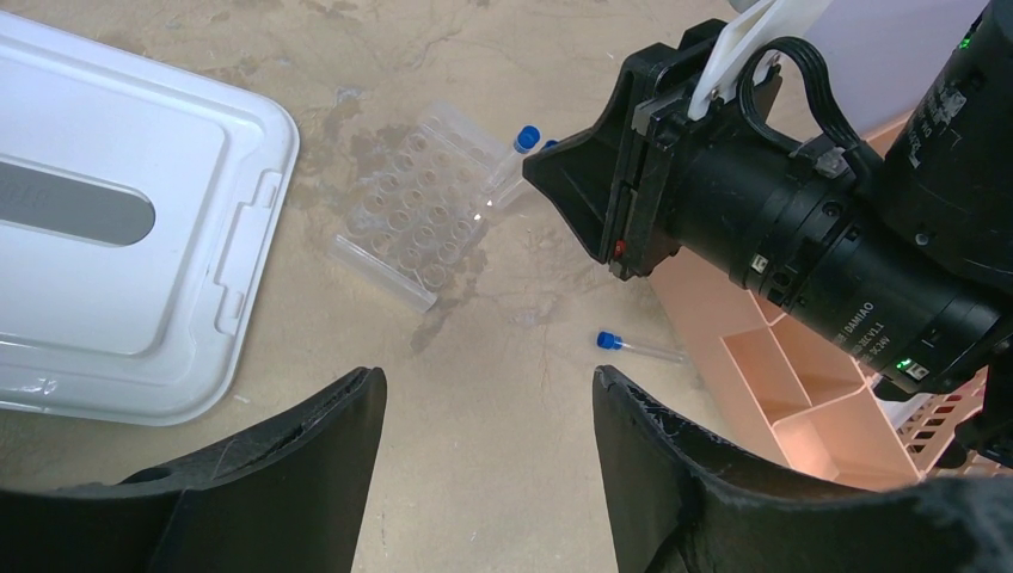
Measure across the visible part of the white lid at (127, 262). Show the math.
Physical span ≈ 21.5 cm
Opposite edges: (110, 419), (151, 60)
Span in pixels = √((151 - 110)² + (419 - 60)²) = 361 px
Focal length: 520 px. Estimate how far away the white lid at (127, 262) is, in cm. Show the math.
Distance = focal length · physical span / span in pixels = 520 · 21.5 / 361 = 31.0 cm
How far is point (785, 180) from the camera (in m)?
0.176
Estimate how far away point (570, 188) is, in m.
0.265
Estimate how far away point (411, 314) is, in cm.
35.4
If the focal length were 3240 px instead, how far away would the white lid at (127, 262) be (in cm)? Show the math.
Distance = focal length · physical span / span in pixels = 3240 · 21.5 / 361 = 193.0 cm
